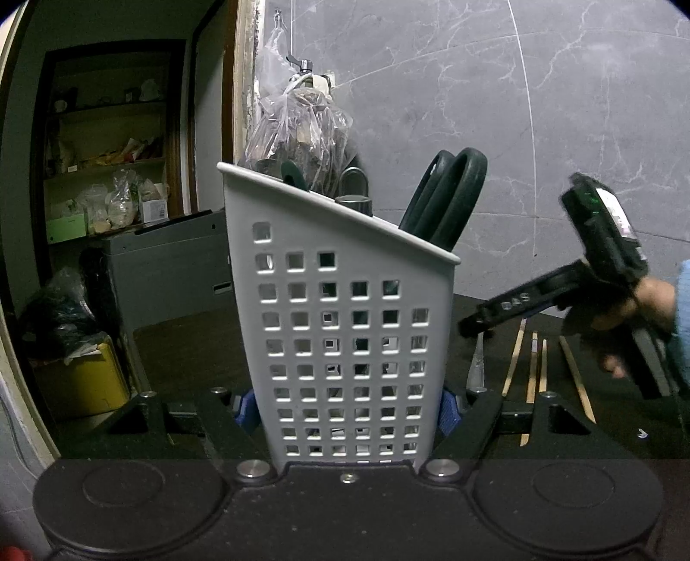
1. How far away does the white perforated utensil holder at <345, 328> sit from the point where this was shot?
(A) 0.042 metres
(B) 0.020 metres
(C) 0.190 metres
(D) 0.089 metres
D
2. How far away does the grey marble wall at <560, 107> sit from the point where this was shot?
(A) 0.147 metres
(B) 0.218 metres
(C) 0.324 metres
C
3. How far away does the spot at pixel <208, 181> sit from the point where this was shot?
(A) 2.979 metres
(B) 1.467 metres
B
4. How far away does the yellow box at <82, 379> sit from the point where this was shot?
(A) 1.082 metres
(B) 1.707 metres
A
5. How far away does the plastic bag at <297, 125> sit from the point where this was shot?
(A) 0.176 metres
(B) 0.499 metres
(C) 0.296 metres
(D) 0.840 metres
B
